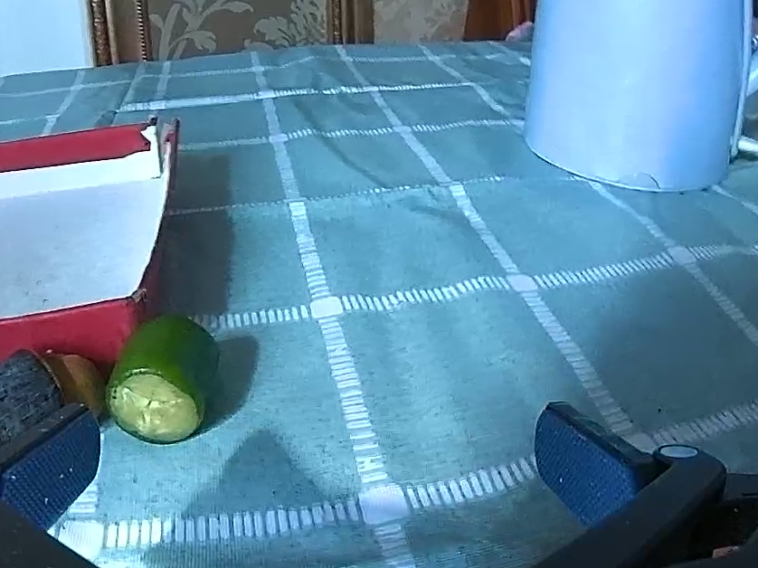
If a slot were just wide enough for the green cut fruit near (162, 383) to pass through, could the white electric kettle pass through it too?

no

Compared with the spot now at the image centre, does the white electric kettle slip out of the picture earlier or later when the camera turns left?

earlier

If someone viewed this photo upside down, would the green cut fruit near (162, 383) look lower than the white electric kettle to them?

no

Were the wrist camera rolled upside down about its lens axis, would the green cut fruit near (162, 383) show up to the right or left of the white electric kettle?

right

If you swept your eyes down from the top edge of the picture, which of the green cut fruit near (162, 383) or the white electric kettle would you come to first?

the white electric kettle

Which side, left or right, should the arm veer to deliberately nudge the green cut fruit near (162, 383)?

left

